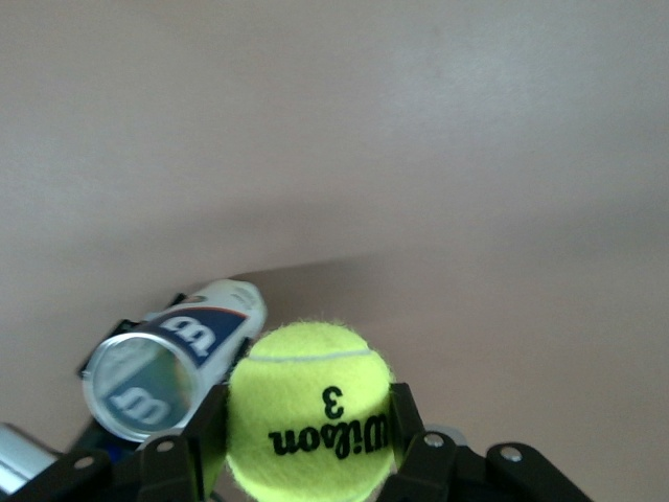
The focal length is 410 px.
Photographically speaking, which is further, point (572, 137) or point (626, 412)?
point (626, 412)

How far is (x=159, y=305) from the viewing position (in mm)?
469

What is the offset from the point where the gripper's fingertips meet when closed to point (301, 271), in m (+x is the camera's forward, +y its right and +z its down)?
(0.292, -0.029, -0.039)

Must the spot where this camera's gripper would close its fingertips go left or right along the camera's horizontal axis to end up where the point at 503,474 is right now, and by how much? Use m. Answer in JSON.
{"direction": "right", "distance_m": 0.051}

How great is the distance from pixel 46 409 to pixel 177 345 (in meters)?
0.382

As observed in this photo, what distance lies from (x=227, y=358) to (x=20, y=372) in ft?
1.189

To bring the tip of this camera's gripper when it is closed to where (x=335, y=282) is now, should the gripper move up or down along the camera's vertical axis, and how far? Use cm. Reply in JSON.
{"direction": "up", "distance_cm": 2.6}

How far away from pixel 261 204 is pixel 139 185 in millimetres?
134

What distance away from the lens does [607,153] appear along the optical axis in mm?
418

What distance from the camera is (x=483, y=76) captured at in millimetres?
403

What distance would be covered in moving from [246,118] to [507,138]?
0.271 metres

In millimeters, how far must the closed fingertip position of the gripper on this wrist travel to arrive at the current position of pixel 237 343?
193

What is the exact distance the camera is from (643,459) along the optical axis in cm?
50.6

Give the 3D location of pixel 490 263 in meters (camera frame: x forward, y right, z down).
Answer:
(0.448, 0.171, 0.011)

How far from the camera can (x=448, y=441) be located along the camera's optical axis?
0.112 metres

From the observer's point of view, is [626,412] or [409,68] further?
[626,412]

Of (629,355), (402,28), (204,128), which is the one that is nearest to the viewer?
(402,28)

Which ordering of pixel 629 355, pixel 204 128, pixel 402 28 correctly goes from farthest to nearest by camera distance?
pixel 629 355 → pixel 204 128 → pixel 402 28

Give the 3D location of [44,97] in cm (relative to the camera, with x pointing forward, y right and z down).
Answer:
(41.7, -30.4, -16.1)

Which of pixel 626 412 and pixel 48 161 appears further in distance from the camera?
pixel 626 412

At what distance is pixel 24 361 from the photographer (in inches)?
19.34

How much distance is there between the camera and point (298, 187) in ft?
1.422

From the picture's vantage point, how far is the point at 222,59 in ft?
1.327

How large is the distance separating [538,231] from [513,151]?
9.2 centimetres

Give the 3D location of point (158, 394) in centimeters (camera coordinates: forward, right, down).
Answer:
(30.0, -13.3, 10.6)

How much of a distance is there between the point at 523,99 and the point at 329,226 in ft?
0.776

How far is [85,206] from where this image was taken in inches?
17.45
